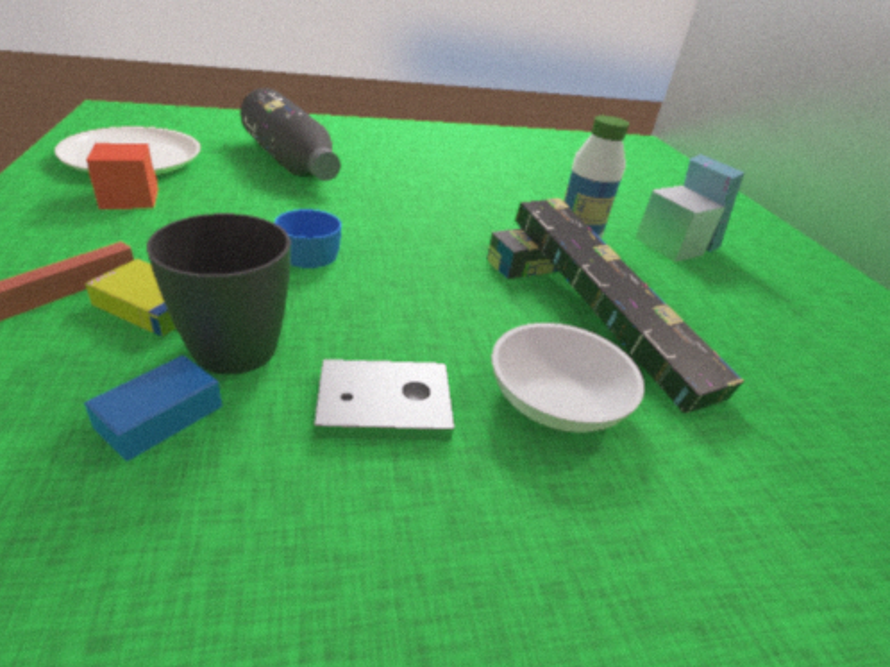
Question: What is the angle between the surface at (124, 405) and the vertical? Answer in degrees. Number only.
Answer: 90

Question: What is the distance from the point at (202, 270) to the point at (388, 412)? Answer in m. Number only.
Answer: 0.154

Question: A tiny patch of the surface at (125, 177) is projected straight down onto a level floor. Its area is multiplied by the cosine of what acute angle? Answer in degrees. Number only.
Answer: 90

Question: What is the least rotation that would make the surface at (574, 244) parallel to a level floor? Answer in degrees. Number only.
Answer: 9

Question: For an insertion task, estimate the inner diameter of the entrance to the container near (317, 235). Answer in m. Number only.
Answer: 0.051

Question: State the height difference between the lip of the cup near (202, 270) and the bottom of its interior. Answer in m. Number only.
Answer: 0.075

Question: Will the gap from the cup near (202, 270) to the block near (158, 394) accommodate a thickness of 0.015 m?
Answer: nope

